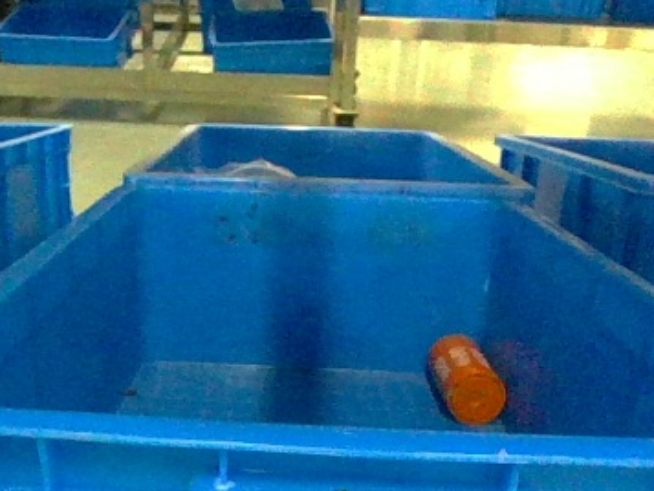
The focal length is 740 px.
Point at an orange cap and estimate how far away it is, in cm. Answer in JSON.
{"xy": [473, 387], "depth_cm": 55.4}
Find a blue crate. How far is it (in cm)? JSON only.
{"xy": [110, 446], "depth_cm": 21.2}
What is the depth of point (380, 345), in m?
0.636
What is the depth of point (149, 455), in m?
0.213
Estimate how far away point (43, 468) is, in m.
0.213
